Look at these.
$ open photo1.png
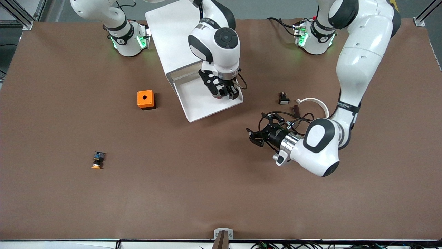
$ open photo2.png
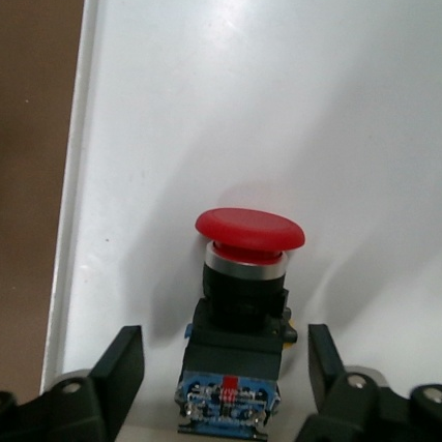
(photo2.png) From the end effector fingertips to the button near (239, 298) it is 4.0 cm.
